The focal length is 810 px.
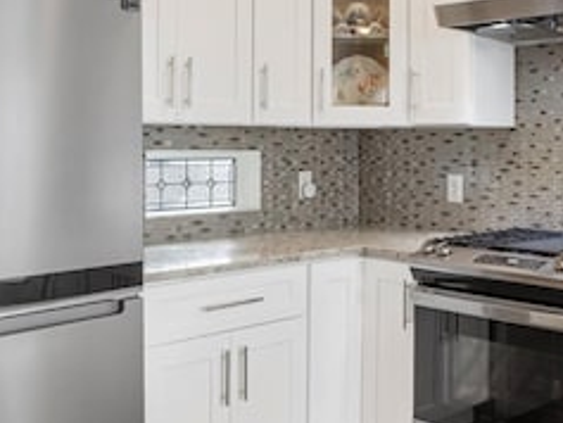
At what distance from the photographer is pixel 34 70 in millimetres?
2012

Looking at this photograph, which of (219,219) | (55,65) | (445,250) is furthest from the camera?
(219,219)

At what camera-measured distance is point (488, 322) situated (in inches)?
102

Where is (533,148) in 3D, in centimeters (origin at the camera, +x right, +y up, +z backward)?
(100, 25, -311)

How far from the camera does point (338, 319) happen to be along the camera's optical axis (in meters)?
3.00

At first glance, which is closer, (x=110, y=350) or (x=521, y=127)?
(x=110, y=350)

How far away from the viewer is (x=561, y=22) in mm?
2617

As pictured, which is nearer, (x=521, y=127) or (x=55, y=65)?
(x=55, y=65)

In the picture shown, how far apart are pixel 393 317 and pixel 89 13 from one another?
4.99 ft

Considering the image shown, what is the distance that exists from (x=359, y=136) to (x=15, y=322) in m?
2.11

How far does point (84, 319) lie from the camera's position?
218 cm

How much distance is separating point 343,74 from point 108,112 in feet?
4.18

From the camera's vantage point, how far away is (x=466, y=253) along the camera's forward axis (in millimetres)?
2656

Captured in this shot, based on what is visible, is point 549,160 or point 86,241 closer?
point 86,241

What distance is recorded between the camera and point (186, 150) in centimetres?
317

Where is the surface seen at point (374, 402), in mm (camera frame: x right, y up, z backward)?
(349, -691, -3050)

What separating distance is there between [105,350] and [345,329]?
105cm

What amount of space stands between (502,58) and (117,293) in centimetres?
174

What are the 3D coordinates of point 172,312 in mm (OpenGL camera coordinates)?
(-318, -292, -2511)

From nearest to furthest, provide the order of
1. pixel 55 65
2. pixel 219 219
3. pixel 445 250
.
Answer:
1. pixel 55 65
2. pixel 445 250
3. pixel 219 219

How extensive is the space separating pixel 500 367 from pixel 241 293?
86 cm

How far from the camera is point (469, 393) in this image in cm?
270

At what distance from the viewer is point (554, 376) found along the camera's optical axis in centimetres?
245
